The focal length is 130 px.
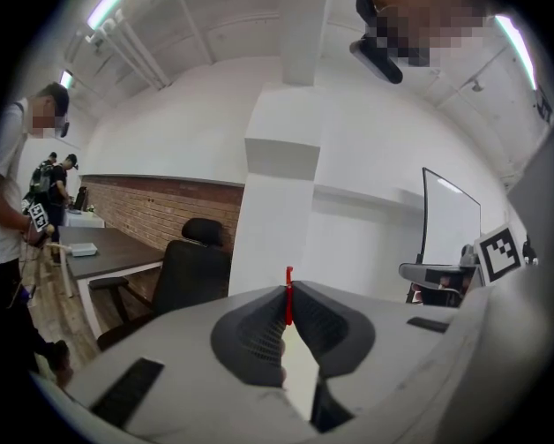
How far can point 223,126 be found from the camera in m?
0.833

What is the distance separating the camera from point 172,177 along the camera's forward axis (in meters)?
0.879

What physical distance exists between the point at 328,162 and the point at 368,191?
0.993ft

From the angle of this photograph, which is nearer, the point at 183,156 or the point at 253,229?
the point at 253,229

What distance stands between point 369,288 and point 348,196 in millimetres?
689

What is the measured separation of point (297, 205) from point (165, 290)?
975mm

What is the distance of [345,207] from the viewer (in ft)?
2.762

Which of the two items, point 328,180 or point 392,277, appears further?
point 392,277

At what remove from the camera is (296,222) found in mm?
700

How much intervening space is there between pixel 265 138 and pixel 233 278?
2.513 feet

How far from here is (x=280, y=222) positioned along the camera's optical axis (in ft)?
2.317

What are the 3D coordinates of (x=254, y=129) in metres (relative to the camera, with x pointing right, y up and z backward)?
(-0.116, 0.472, -0.592)

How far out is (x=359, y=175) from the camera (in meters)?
0.715

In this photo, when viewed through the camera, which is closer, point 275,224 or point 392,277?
point 275,224

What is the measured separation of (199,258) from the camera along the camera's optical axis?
30.34 inches

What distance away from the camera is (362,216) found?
0.831m

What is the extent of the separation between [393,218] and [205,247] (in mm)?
1372

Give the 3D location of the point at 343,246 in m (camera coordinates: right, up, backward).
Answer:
(0.446, -0.167, -0.829)

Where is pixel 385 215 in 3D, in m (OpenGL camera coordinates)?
(0.805, 0.045, -0.819)

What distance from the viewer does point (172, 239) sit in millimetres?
948

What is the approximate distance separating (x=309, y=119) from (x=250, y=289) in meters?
0.968
